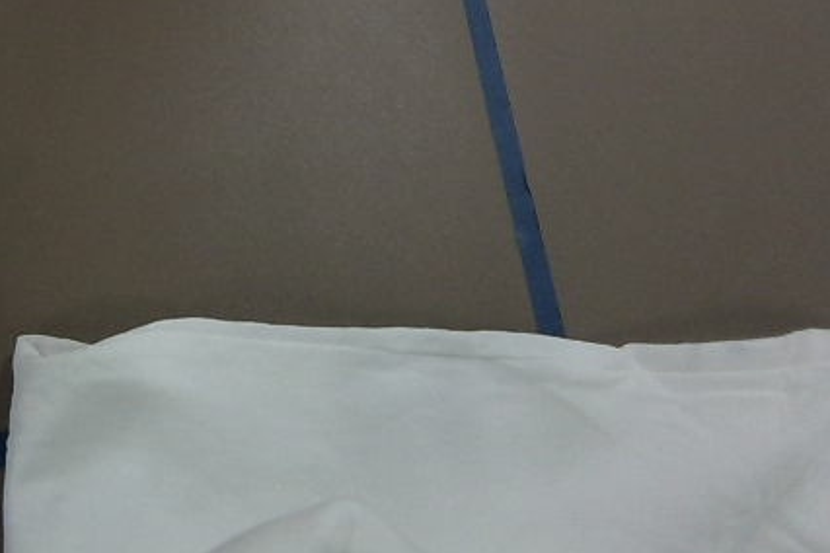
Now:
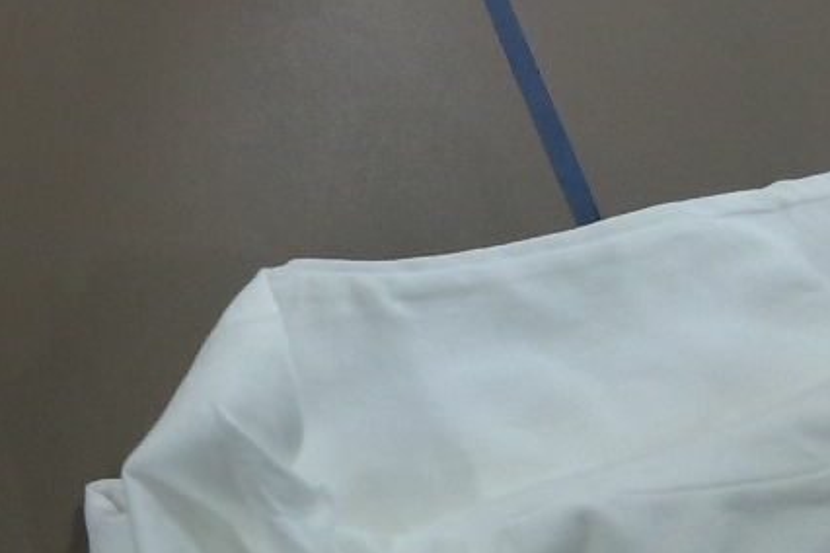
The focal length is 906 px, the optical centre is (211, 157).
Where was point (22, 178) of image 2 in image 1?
[8, 63]
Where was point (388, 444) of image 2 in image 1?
[297, 341]
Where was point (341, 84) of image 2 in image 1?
[312, 26]
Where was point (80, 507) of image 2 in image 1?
[17, 350]
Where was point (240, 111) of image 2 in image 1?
[215, 36]
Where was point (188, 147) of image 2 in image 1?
[162, 59]
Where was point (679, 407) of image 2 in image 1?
[563, 352]
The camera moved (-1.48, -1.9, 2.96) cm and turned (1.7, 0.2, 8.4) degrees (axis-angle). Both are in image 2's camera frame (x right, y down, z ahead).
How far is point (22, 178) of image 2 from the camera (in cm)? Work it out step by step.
In image 1: (8, 63)
Lens distortion: small
Corrected for the turn = (8, 63) rotated by (-1.7, -0.2, -8.4) degrees = (-4, 121)
Disparity in y = 121 - 178 = -57 px
Pixels from centre = 121 - 157 = -36 px
Depth = (focal length * move down - pixels from centre * move ahead) / disparity = (906 * (-1.9) - (-36) * 2.96) / (-57) = (-1721.4 - (-106.56)) / (-57) = -1614.84 / (-57) = 28.3 cm
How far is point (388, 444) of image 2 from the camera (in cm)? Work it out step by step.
In image 1: (297, 341)
Lens distortion: small
Corrected for the turn = (297, 341) rotated by (-1.7, -0.2, -8.4) degrees = (322, 355)
Disparity in y = 355 - 444 = -89 px
Pixels from centre = 355 - 157 = 198 px
Depth = (focal length * move down - pixels from centre * move ahead) / disparity = (906 * (-1.9) - 198 * 2.96) / (-89) = (-1721.4 - 586.08) / (-89) = -2307.48 / (-89) = 25.9 cm
